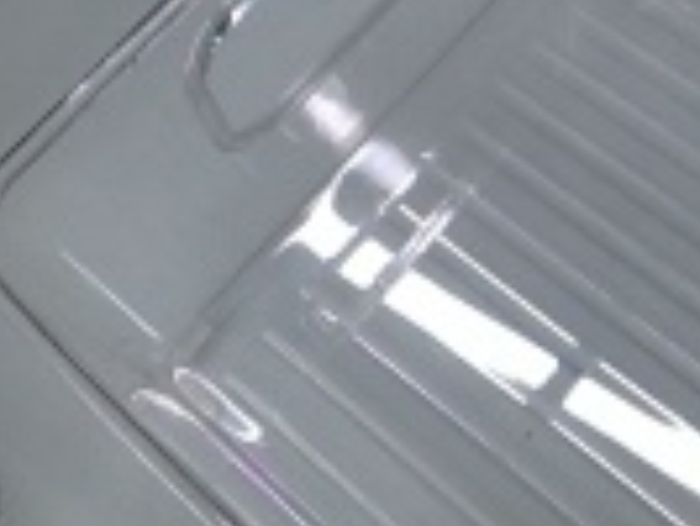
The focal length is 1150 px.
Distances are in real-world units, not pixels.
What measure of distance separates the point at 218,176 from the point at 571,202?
0.066 m

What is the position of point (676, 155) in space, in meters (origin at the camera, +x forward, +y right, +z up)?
(0.206, 0.059, 0.020)

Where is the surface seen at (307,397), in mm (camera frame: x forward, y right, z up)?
(201, -7, -23)

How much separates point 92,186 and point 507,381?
8.7cm

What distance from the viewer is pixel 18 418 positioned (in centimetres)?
20.6

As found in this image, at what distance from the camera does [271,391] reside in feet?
0.662

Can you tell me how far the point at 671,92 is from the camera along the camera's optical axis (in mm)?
210

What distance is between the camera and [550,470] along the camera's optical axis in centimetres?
19.2

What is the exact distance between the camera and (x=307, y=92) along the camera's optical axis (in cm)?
22.0

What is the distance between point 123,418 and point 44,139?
59 millimetres

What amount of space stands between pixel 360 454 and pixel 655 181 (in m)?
0.072

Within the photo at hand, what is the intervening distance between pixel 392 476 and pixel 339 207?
1.97 inches

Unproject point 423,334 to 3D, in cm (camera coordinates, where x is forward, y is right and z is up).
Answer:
(20.2, 1.3, -1.2)

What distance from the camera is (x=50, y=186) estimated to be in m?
0.220

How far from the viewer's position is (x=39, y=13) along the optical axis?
0.767ft

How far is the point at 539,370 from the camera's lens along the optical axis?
7.76 inches

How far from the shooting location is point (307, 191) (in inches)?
8.39
